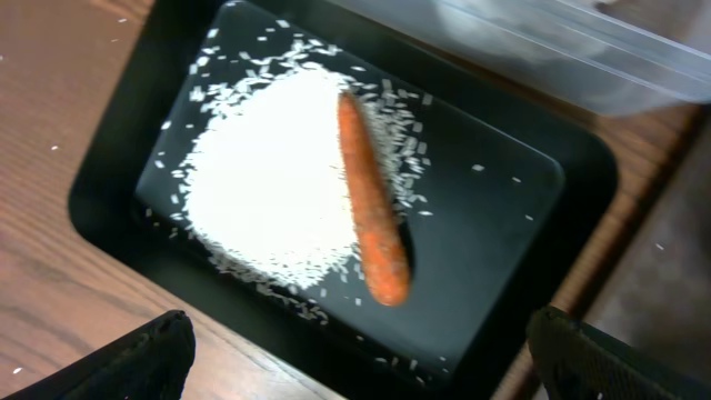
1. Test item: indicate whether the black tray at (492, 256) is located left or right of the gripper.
The side of the gripper that the black tray is on is the right.
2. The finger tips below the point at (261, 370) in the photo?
No.
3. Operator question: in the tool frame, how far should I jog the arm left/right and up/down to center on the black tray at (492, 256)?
The sideways and vertical offset from the gripper's axis to the black tray at (492, 256) is 8.4 centimeters to the right and 5.7 centimeters down.
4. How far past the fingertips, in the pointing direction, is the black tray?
In the pointing direction, the distance still to close between the jaws and the black tray is 11.6 centimeters.
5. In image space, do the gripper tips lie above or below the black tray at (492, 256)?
The gripper tips appear below the black tray at (492, 256) in the picture.
